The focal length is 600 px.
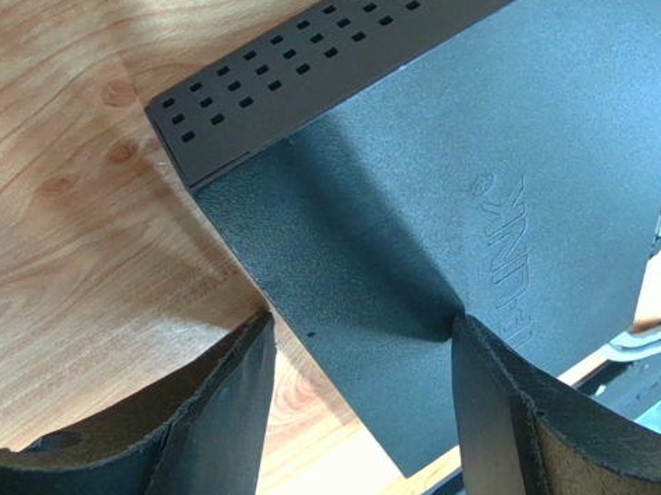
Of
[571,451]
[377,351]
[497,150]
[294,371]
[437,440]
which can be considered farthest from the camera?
[437,440]

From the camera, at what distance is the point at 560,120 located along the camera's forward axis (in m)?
0.113

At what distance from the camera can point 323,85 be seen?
0.295 ft

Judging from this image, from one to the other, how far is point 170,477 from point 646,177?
128 mm

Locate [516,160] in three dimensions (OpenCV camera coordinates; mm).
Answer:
(36, -17, 115)

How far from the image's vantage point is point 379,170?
0.100 meters

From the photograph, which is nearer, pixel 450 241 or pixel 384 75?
pixel 384 75

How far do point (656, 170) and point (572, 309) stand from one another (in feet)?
0.167

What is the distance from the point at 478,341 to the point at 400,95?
0.054m

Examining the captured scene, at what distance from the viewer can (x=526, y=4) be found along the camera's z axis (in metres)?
0.090

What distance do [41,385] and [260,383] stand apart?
46mm

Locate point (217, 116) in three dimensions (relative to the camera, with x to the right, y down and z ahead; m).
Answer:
(-0.017, -0.020, 0.093)

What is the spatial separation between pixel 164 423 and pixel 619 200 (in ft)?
0.391

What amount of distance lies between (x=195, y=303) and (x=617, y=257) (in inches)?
4.61

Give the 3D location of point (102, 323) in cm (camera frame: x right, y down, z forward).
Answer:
(-4.6, 1.6, 12.5)

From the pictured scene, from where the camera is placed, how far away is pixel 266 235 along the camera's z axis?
9.9 centimetres

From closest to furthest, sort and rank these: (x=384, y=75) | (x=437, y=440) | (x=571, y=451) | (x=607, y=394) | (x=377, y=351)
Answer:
(x=571, y=451)
(x=384, y=75)
(x=377, y=351)
(x=437, y=440)
(x=607, y=394)

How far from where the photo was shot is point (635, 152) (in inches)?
5.23

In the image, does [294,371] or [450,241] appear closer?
[450,241]

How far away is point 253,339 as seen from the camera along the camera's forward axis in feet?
0.405

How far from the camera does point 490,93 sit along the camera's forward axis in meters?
0.099

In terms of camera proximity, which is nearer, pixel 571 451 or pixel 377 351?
pixel 571 451

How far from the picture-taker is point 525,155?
115 mm
